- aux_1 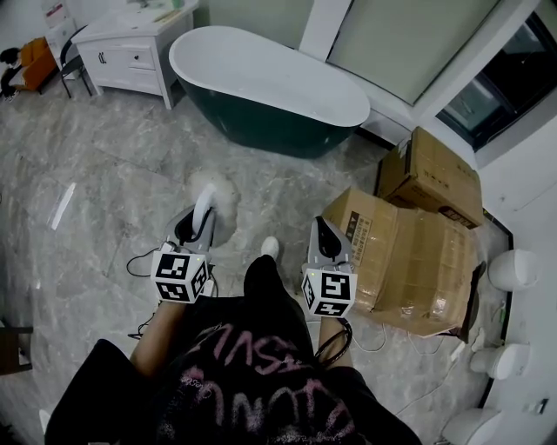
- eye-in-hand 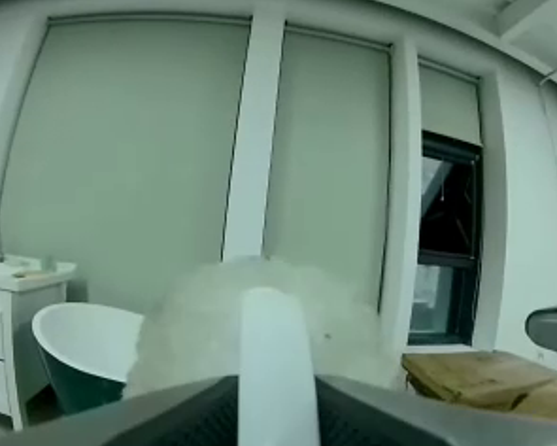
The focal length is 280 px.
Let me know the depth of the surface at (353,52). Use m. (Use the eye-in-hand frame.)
1.78 m
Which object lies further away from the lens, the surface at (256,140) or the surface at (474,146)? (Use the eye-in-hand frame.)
the surface at (474,146)
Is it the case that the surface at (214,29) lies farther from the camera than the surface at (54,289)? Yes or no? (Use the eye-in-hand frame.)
yes
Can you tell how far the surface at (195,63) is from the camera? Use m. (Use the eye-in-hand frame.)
1.62 m
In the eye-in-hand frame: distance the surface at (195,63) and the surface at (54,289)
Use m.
1.52 m
